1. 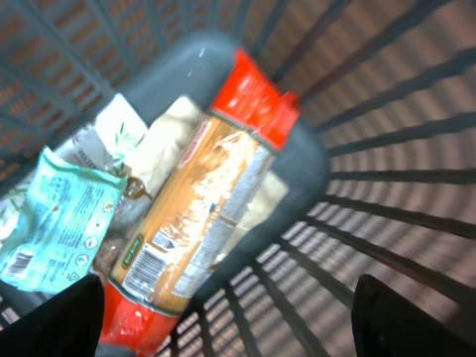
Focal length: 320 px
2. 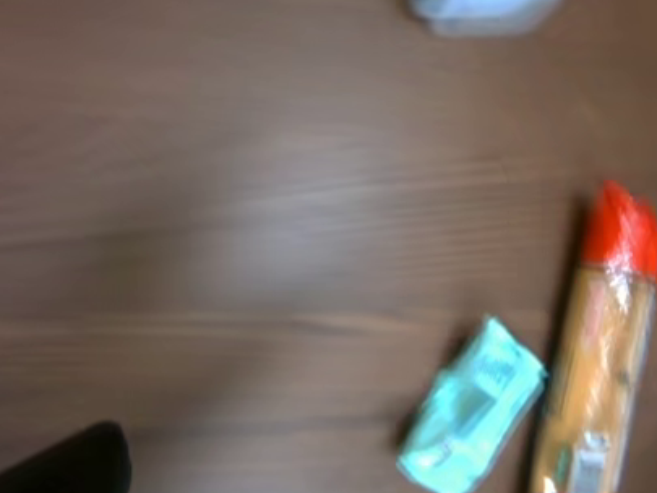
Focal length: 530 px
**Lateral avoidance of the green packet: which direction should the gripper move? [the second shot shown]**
left

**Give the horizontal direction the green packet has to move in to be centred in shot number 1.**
right

